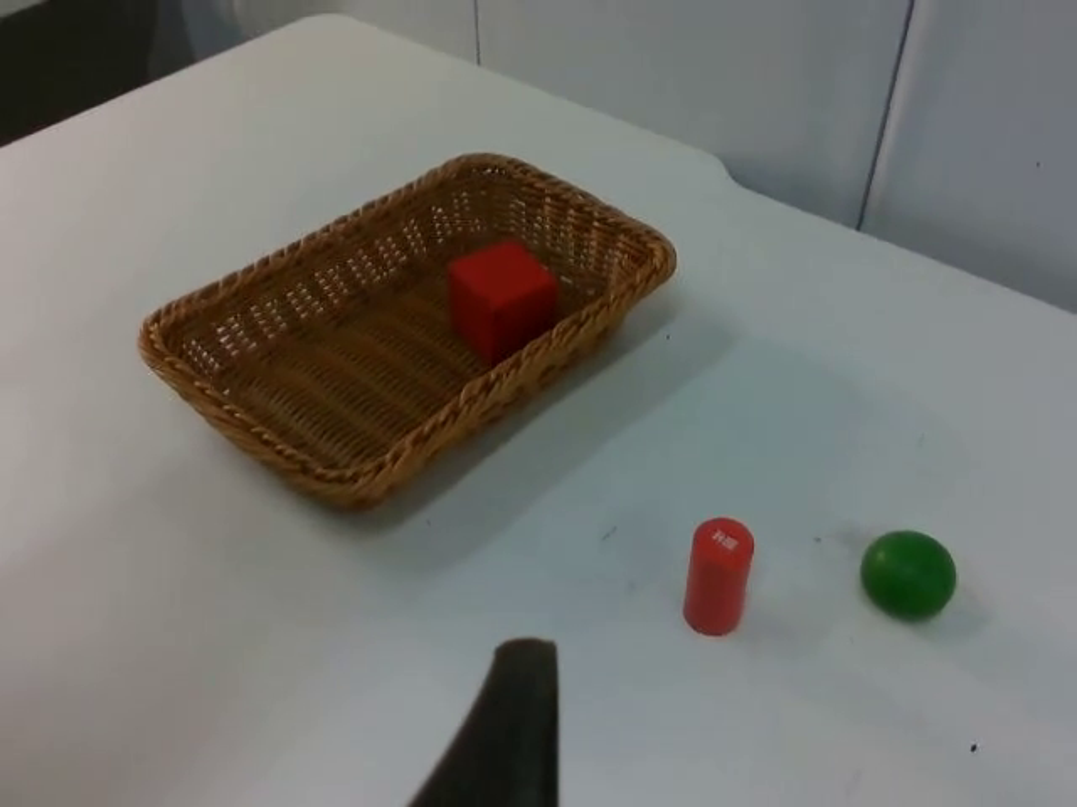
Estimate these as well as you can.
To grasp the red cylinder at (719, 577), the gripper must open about 2.9 cm.
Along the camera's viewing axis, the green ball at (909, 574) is 49.1 cm out.
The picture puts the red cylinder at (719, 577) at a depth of 47.4 cm.
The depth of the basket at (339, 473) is 50.8 cm.
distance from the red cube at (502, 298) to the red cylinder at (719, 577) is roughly 21.8 cm
